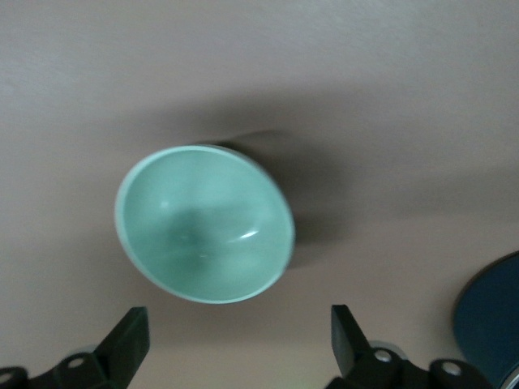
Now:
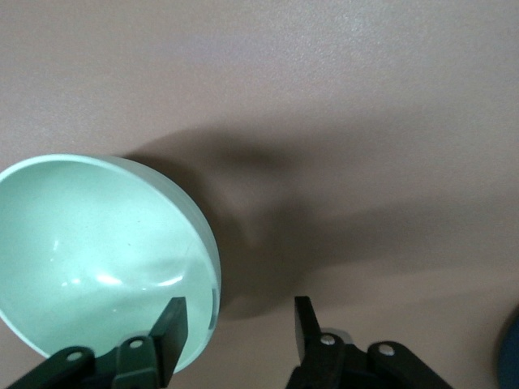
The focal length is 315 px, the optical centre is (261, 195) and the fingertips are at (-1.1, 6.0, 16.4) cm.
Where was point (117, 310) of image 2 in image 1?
[206, 256]
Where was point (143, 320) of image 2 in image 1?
[228, 263]
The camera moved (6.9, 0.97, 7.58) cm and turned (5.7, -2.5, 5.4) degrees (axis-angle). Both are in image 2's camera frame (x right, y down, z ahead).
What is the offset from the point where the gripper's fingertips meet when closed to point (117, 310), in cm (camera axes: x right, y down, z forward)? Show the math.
In image 1: (206, 256)
Lens distortion: small
With the camera's turn undone = (206, 256) rotated by (-5.7, 2.5, -5.4) degrees = (226, 293)
Disparity in x = 226 − 117 = 109 px
Pixels from centre = 226 − 261 = -35 px
Depth = (focal length × move right − pixels from centre × move ahead) ÷ disparity = (315 × 6.9 − (-35) × 7.58) ÷ 109 = (2173.5 − (-265.3)) ÷ 109 = 2438.8 ÷ 109 = 22.4 cm
Right of the camera = (x − centre x) × depth ÷ focal length = (117 − 261) × 22.4 ÷ 315 = -10.2 cm
Down from the camera = (y − centre y) × depth ÷ focal length = (310 − 195) × 22.4 ÷ 315 = 8.2 cm
Offset = (right, down, depth) − fingertips = (-10.2, 8.2, 22.4) − (-1.1, 6.0, 16.4) = (-9.1, 2.2, 6.0) cm
Between the fingers? no
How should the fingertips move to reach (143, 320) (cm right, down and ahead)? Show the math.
In image 1: (228, 263)
Lens distortion: small
With the camera's turn undone = (228, 263) rotated by (-5.7, 2.5, -5.4) degrees = (249, 299)
Disparity in x = 249 − 143 = 106 px
Pixels from centre = 249 − 261 = -12 px
Depth = (focal length × move right − pixels from centre × move ahead) ÷ disparity = (315 × 6.9 − (-12) × 7.58) ÷ 106 = (2173.5 − (-90.96)) ÷ 106 = 2264.46 ÷ 106 = 21.4 cm
Right of the camera = (x − centre x) × depth ÷ focal length = (143 − 261) × 21.4 ÷ 315 = -8.0 cm
Down from the camera = (y − centre y) × depth ÷ focal length = (320 − 195) × 21.4 ÷ 315 = 8.5 cm
Offset = (right, down, depth) − fingertips = (-8.0, 8.5, 21.4) − (-1.1, 6.0, 16.4) = (-6.9, 2.5, 5.0) cm
Between the fingers? no
